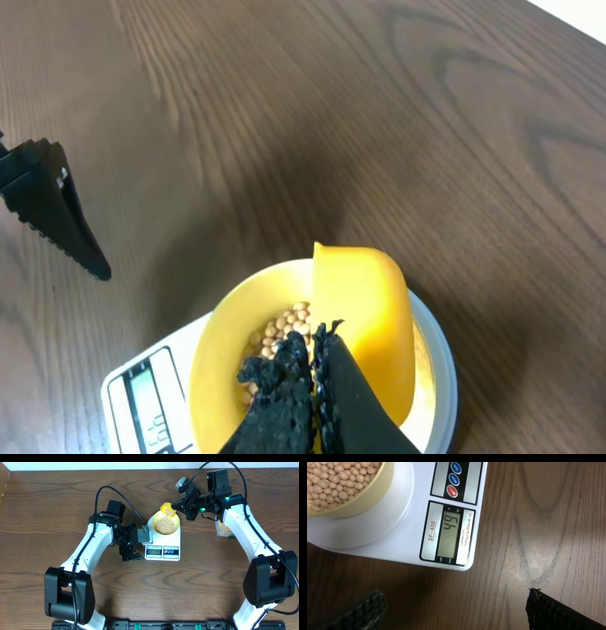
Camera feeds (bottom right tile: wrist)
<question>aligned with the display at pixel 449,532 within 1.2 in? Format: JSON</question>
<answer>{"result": true}</answer>
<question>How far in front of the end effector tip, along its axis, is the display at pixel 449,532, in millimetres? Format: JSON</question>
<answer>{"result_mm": 93}</answer>
